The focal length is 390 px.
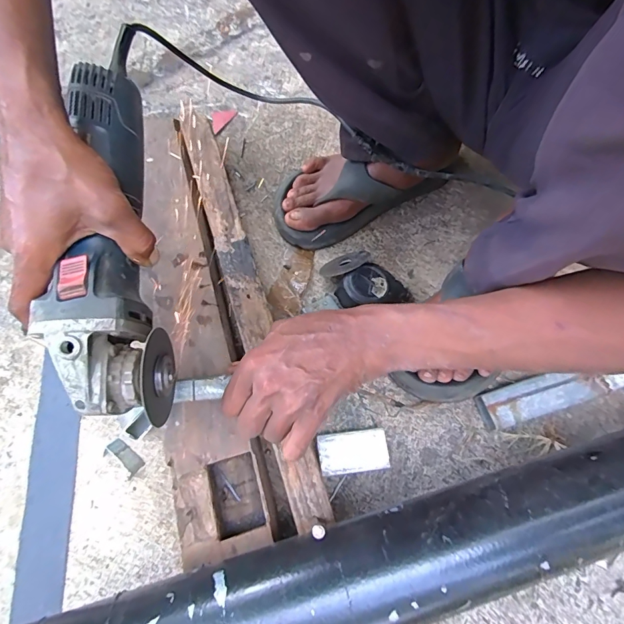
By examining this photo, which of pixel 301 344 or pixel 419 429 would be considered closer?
pixel 301 344

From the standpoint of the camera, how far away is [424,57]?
1.038 ft

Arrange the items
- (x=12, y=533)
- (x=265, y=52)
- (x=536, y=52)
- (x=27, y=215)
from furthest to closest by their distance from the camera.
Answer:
(x=265, y=52)
(x=12, y=533)
(x=536, y=52)
(x=27, y=215)

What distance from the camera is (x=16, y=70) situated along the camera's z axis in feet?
0.747

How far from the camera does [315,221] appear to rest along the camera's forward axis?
1.493ft

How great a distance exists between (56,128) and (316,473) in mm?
315

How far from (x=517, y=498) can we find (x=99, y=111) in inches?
16.29

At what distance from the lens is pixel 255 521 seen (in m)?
0.354

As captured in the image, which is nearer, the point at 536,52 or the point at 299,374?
the point at 299,374

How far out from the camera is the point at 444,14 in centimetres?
28.2

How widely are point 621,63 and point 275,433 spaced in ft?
0.909

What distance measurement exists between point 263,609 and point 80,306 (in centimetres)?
22.4

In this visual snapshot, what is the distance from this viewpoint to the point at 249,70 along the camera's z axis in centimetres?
58.8

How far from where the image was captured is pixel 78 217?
25.8cm

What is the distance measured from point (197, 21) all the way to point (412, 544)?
756mm

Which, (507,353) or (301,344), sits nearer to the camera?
(507,353)

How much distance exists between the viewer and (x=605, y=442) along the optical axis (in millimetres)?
308

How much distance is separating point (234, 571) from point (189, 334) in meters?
0.200

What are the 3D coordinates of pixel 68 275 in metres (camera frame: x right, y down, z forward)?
(-0.162, -0.024, 0.259)

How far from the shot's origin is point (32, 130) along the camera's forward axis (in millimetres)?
235

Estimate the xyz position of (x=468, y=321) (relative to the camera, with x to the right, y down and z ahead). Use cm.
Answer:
(10.6, 0.7, 26.7)

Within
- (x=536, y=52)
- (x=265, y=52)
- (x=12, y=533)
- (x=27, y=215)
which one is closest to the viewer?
(x=27, y=215)

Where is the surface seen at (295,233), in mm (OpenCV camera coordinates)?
(-19, -93, 459)
